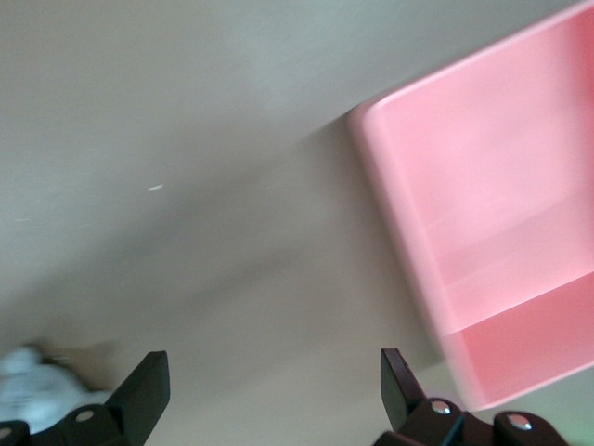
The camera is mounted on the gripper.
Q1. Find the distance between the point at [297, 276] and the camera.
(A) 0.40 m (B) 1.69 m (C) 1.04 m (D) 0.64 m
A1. (A) 0.40 m

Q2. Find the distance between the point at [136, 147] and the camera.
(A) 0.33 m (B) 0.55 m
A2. (A) 0.33 m

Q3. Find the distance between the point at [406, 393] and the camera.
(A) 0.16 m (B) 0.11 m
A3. (B) 0.11 m

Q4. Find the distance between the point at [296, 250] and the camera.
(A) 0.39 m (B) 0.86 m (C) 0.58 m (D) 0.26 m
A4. (A) 0.39 m

